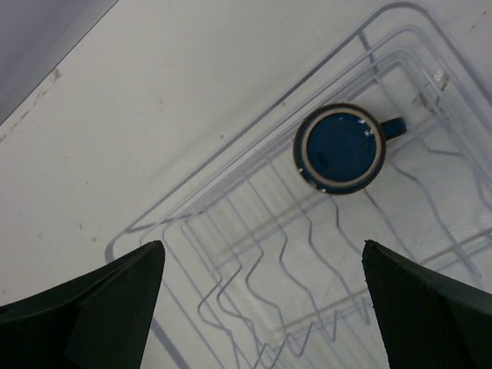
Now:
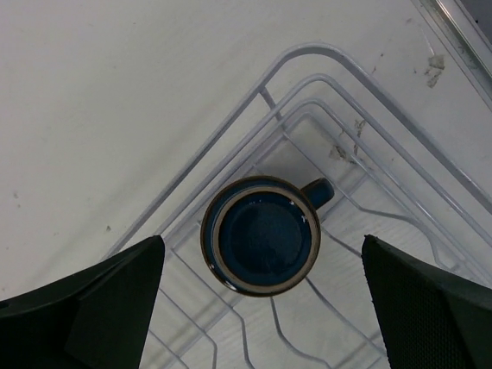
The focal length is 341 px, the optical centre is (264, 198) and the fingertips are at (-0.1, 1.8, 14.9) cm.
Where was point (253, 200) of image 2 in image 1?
[336, 117]
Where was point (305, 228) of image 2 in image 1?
[371, 144]
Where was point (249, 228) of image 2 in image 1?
[329, 139]
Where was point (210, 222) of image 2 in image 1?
[301, 129]
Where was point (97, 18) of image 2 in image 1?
out of view
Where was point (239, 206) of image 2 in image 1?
[325, 120]
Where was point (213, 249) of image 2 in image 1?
[302, 151]
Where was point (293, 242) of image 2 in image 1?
[360, 153]
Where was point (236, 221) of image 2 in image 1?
[321, 133]
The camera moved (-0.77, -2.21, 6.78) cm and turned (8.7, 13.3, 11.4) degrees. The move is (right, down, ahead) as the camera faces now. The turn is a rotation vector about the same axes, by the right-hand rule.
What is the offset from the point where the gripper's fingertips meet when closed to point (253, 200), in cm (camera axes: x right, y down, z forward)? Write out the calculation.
Same point in image 1: (336, 117)
Lens distortion: small
Corrected for the turn = (336, 117) rotated by (-8.7, -13.3, -11.4) degrees = (244, 167)
Disparity in y = 167 − 200 = -33 px
Pixels from centre = 167 − 198 = -31 px
Depth = (focal length × move down − pixels from centre × move ahead) ÷ disparity = (341 × (-2.21) − (-31) × 6.78) ÷ (-33) = (-753.61 − (-210.18)) ÷ (-33) = -543.43 ÷ (-33) = 16.5 cm
Right of the camera = (x − centre x) × depth ÷ focal length = (253 − 264) × 16.5 ÷ 341 = -0.5 cm
Down from the camera = (y − centre y) × depth ÷ focal length = (200 − 198) × 16.5 ÷ 341 = 0.1 cm
Offset = (right, down, depth) − fingertips = (-0.5, 0.1, 16.5) − (-0.1, 1.8, 14.9) = (-0.4, -1.7, 1.6) cm
Would closing now pinch that exact spot? no
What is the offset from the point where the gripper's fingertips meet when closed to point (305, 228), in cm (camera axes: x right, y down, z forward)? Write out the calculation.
Same point in image 1: (371, 144)
Lens distortion: small
Corrected for the turn = (371, 144) rotated by (-8.7, -13.3, -11.4) degrees = (281, 186)
Disparity in y = 186 − 228 = -42 px
Pixels from centre = 186 − 198 = -12 px
Depth = (focal length × move down − pixels from centre × move ahead) ÷ disparity = (341 × (-2.21) − (-12) × 6.78) ÷ (-42) = (-753.61 − (-81.36)) ÷ (-42) = -672.25 ÷ (-42) = 16.0 cm
Right of the camera = (x − centre x) × depth ÷ focal length = (305 − 264) × 16.0 ÷ 341 = 1.9 cm
Down from the camera = (y − centre y) × depth ÷ focal length = (228 − 198) × 16.0 ÷ 341 = 1.4 cm
Offset = (right, down, depth) − fingertips = (1.9, 1.4, 16.0) − (-0.1, 1.8, 14.9) = (2.0, -0.4, 1.1) cm
Would closing now pinch that exact spot? maybe
